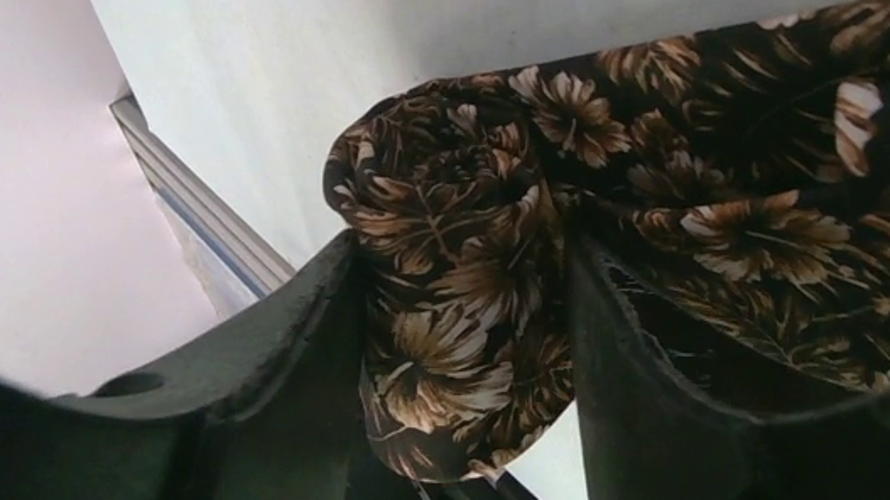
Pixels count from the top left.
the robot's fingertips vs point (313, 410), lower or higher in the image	Higher.
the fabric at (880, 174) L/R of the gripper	Right.
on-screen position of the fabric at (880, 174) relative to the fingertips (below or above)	Above.
